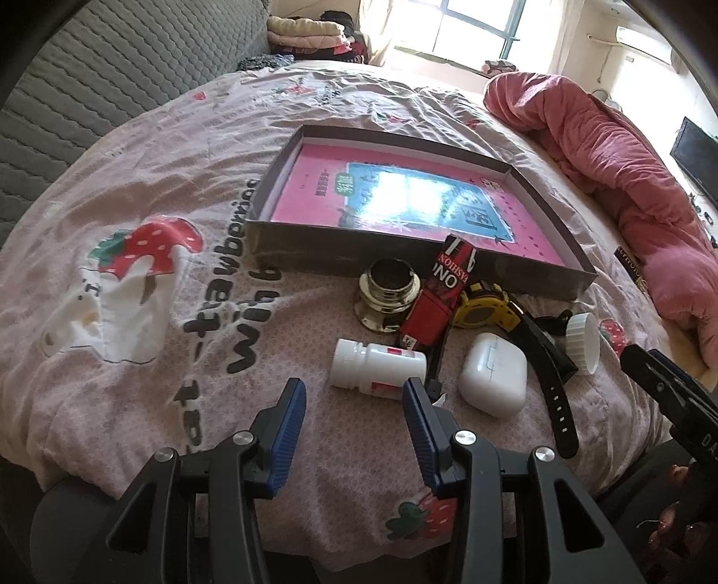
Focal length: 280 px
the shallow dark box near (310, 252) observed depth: 17.3 cm
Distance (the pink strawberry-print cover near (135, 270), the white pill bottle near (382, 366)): 18.7 cm
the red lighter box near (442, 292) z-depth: 15.5 cm
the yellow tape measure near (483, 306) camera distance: 16.8 cm
